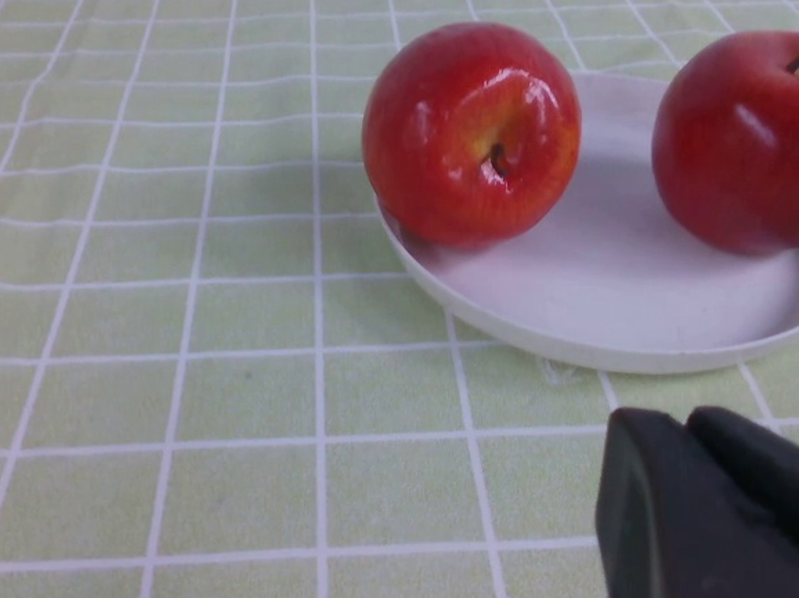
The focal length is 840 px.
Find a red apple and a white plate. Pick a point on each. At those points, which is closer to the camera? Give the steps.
Red apple: pixel (472, 118), depth: about 28.0 cm
White plate: pixel (607, 289), depth: about 31.4 cm
Compare the depths: 28.0 < 31.4
Answer: red apple
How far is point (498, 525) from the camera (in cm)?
24.4
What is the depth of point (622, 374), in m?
0.286
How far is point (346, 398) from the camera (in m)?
0.279
